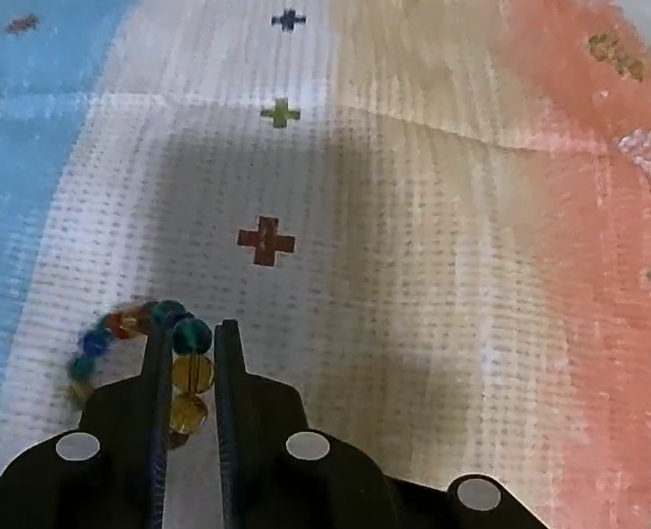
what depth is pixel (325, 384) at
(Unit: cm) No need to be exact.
18 centimeters
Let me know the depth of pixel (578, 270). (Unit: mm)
207 millimeters
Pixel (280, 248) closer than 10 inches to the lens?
Yes
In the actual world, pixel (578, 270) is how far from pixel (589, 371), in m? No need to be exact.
0.04 meters
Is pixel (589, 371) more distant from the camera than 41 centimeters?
No
